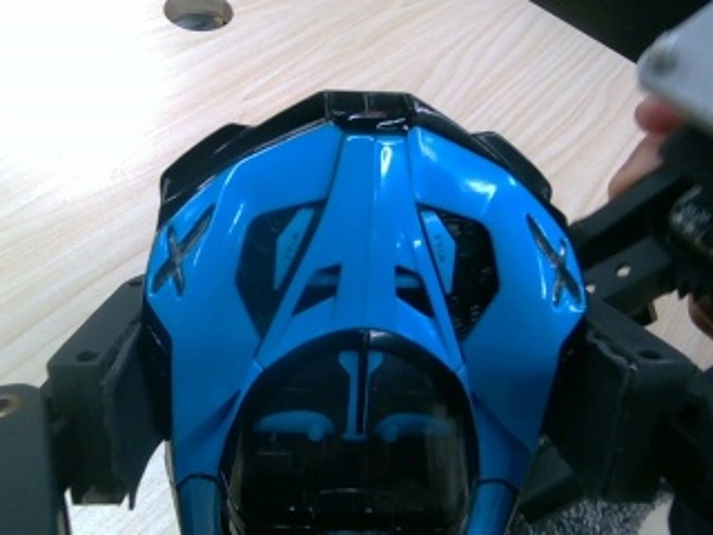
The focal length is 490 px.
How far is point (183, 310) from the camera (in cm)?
6.8
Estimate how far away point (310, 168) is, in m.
0.07
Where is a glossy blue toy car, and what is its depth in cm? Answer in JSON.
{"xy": [364, 313], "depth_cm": 6.6}
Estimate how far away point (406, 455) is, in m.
0.07
